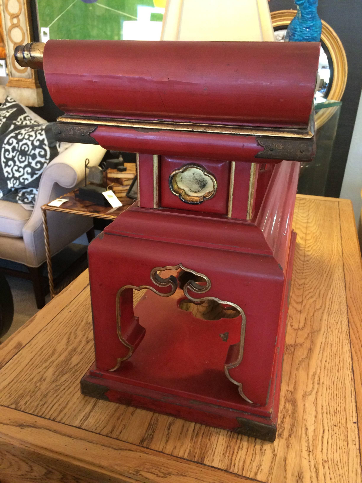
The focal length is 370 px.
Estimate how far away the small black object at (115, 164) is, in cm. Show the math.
Edge pixels: (105, 164), (123, 164)
Actual span ~ 9.8 cm
Span in pixels = 123 - 105 = 18 px
Depth = focal length * actual span / span in pixels = 370 * 9.8 / 18 = 201.4 cm
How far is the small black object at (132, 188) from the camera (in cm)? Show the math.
Edge pixels: (136, 174), (135, 199)
Actual span ~ 12.1 cm
Span in pixels = sqrt((136 - 135)**2 + (199 - 174)**2) = 25 px
Depth = focal length * actual span / span in pixels = 370 * 12.1 / 25 = 179.1 cm
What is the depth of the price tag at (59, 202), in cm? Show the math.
Edge pixels: (47, 204), (68, 200)
Actual span ~ 9.8 cm
Span in pixels = sqrt((68 - 47)**2 + (204 - 200)**2) = 21 px
Depth = focal length * actual span / span in pixels = 370 * 9.8 / 21 = 172.7 cm
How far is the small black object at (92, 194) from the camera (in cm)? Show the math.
Edge pixels: (78, 196), (110, 204)
Actual span ~ 15.4 cm
Span in pixels = sqrt((110 - 78)**2 + (204 - 196)**2) = 33 px
Depth = focal length * actual span / span in pixels = 370 * 15.4 / 33 = 172.7 cm
